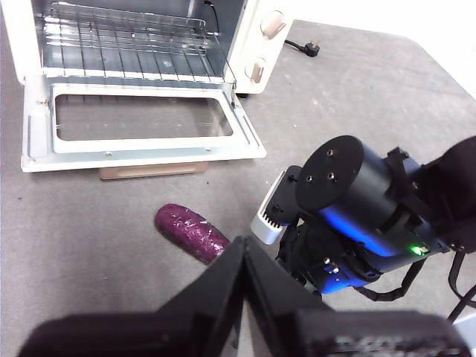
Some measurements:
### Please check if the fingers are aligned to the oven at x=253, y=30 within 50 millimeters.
no

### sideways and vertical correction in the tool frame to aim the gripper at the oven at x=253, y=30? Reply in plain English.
It's 13 millimeters right and 100 millimeters up in the gripper's frame.

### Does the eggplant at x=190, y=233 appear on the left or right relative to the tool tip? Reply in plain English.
For the eggplant at x=190, y=233, it's left.

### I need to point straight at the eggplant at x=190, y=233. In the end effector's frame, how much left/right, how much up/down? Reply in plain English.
Go 62 millimeters left and 120 millimeters down.

